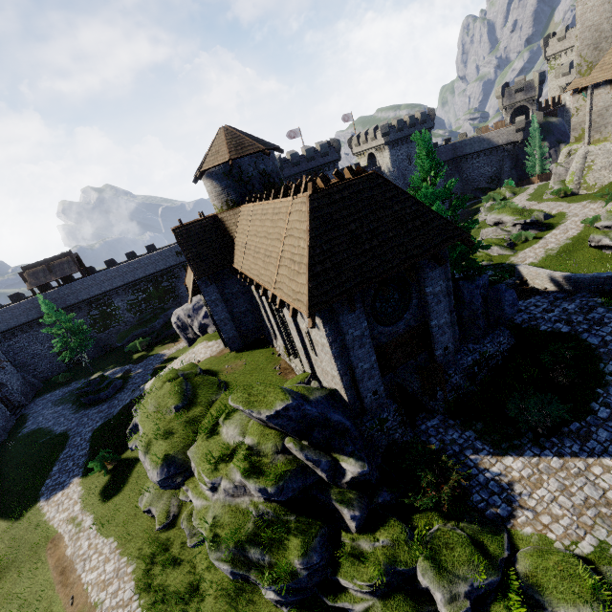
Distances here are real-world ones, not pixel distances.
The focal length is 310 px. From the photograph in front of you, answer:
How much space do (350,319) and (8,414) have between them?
41.2 metres

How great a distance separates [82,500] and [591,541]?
2494cm

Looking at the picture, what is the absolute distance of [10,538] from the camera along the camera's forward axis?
1886 centimetres

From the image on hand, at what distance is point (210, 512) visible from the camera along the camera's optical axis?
1195 centimetres

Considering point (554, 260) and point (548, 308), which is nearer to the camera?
point (548, 308)

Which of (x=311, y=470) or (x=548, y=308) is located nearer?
(x=311, y=470)

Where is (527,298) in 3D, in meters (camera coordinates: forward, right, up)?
(17.05, 12.33, 0.40)

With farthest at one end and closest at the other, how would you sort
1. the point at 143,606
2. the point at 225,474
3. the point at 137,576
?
the point at 137,576 → the point at 143,606 → the point at 225,474

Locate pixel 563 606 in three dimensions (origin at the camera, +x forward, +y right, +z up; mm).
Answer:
(8148, 6863, -8008)

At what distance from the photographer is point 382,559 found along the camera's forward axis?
9.59 meters

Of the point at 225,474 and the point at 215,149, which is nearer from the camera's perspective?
the point at 225,474

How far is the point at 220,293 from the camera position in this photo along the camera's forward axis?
818 inches

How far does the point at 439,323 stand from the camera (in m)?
12.6

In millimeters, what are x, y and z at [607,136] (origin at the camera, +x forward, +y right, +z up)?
(30938, 30502, 17161)

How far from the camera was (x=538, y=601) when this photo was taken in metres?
8.47

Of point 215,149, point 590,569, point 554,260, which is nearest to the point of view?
point 590,569

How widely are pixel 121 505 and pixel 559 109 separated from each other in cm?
8988

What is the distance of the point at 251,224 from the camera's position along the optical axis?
1716 cm

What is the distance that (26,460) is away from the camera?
25.0m

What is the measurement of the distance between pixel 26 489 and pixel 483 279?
107 feet

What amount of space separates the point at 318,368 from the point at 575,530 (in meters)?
9.66

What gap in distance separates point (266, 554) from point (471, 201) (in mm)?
63227

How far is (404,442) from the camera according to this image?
12750 mm
